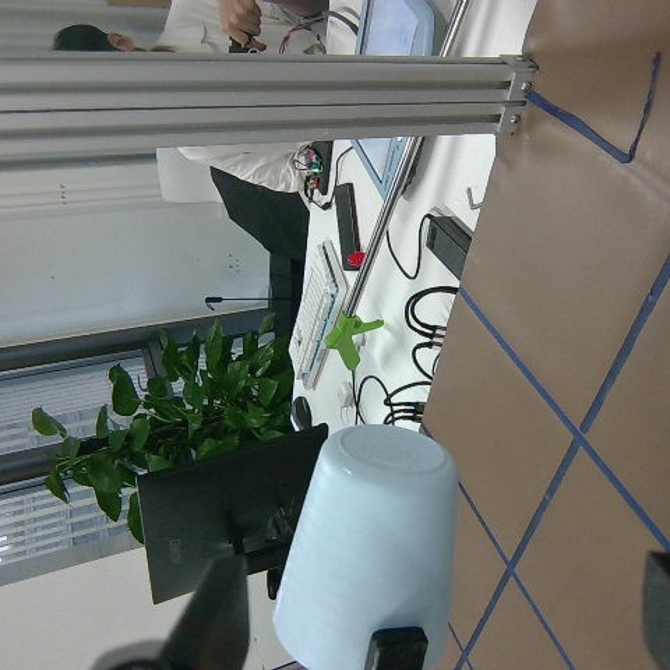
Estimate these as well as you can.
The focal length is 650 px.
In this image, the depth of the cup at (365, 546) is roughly 258 millimeters.
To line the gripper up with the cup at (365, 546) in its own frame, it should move 24 millimeters to the left and 37 millimeters down.
